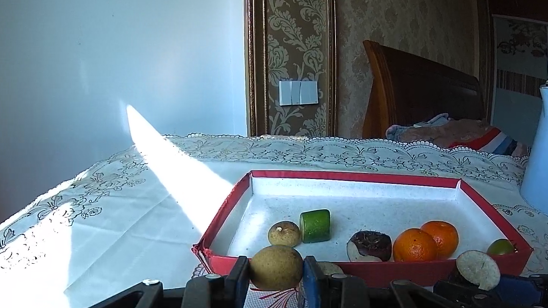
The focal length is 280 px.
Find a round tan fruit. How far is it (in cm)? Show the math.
Pixel: (275, 266)
Opposite edges: (276, 245), (276, 290)
Span in the image = 290 - 245 = 45 px
Real span ≈ 2.4 cm
Depth = focal length * real span / span in the image = 280 * 2.4 / 45 = 14.9 cm
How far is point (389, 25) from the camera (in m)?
1.214
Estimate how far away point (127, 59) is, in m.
0.706
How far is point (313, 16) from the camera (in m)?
0.910
